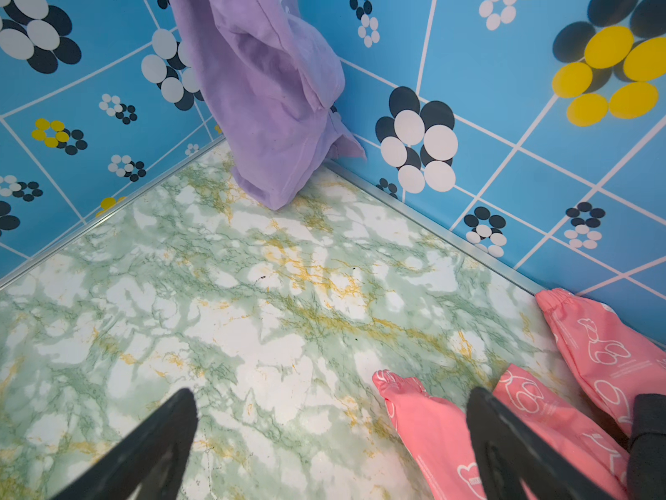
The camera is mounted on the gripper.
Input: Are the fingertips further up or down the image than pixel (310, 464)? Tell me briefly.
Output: The fingertips are further up in the image.
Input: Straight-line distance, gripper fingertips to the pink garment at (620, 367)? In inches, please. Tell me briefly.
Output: Close to 16.5 in.
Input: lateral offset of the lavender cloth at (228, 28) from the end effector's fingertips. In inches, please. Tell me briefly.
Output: Approximately 4.0 in left.
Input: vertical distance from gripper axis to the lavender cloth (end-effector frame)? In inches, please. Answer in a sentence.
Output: You need 5.7 in up.
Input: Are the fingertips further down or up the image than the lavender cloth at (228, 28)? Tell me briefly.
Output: The fingertips are further down in the image.
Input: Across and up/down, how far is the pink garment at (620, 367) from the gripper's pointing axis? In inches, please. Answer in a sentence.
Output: Move 13.4 in right and 7.1 in down.
